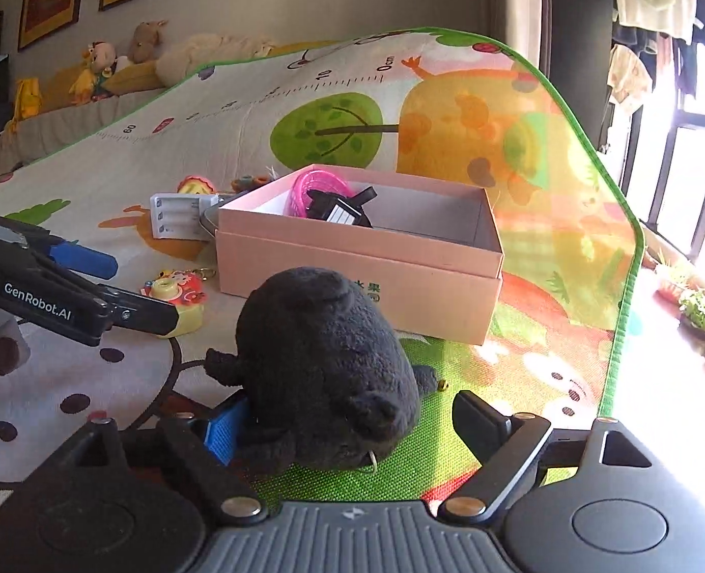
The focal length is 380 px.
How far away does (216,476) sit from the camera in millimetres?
62

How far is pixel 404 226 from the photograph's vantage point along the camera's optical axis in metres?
0.423

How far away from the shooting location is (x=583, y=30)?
0.670 m

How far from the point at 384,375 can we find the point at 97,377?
18.3 centimetres

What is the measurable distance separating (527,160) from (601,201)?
0.111m

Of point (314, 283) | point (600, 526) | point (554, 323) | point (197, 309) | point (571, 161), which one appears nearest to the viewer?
point (600, 526)

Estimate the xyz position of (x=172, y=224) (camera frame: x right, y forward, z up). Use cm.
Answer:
(-19.2, 37.0, 6.8)

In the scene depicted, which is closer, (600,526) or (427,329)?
(600,526)

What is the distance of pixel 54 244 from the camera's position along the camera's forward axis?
0.666 feet

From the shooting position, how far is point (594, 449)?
6.5 centimetres

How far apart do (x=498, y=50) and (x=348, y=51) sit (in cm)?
26.7

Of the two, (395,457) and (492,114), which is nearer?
(395,457)

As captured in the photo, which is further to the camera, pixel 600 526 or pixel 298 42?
pixel 298 42

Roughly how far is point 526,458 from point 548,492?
1.5 cm

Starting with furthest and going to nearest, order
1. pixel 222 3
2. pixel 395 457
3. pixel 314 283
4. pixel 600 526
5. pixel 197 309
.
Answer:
pixel 222 3, pixel 197 309, pixel 395 457, pixel 314 283, pixel 600 526

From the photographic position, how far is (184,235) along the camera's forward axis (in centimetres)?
37.4

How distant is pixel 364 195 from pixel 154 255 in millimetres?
227

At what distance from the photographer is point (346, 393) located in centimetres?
11.4

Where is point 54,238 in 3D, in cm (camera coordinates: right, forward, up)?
(-20.9, 20.4, 3.7)

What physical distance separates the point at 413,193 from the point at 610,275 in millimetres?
245

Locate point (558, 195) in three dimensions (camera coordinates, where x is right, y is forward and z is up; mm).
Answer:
(255, 415, 116)

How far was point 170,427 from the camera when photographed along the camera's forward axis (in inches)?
3.21

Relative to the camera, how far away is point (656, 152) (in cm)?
222.0
